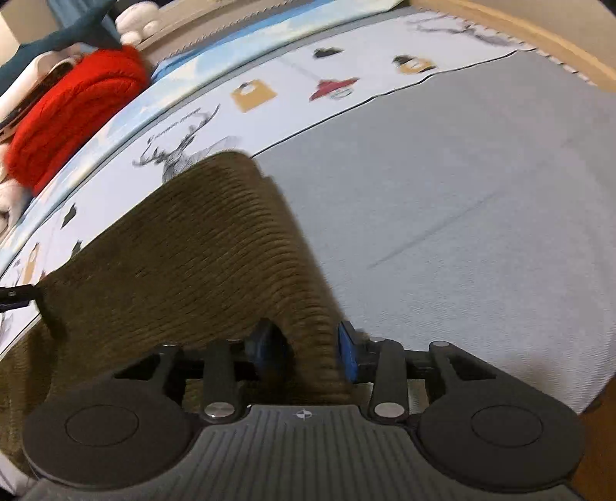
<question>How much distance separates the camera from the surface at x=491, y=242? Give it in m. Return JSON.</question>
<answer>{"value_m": 0.195}</answer>
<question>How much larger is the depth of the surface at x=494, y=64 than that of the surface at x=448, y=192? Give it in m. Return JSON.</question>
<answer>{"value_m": 0.091}</answer>
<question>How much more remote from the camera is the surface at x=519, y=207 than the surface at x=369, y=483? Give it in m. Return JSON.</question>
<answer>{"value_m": 0.163}</answer>
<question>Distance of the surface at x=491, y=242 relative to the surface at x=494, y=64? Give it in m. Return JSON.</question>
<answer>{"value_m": 0.375}</answer>
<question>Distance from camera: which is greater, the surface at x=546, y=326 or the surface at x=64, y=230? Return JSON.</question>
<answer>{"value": "surface at x=64, y=230"}</answer>
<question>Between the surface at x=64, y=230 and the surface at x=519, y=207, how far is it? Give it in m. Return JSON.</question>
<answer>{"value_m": 0.727}</answer>
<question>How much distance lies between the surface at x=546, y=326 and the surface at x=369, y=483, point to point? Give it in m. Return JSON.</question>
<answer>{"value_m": 0.197}</answer>
